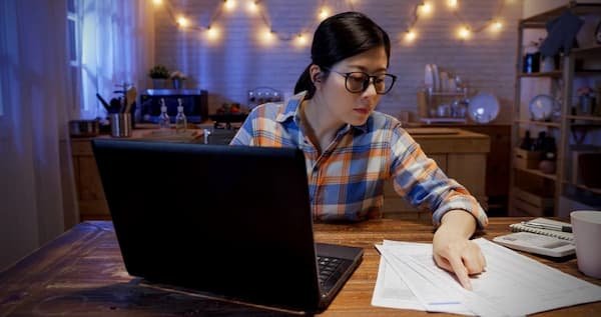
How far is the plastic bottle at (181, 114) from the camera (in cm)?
335.2
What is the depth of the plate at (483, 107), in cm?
469.9
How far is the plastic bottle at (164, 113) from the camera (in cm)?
333.4
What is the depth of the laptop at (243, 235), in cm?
70.2
